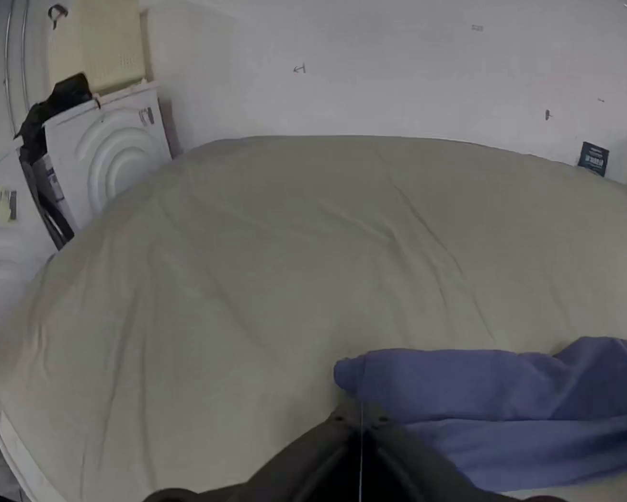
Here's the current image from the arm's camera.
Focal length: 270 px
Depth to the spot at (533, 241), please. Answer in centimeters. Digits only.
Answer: 31.4
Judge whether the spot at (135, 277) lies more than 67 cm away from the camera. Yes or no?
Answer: no
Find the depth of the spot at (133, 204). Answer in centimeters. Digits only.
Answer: 61.1
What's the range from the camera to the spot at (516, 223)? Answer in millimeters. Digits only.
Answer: 357
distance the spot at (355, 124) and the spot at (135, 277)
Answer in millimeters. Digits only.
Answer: 913
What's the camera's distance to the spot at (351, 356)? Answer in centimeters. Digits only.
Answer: 21.6
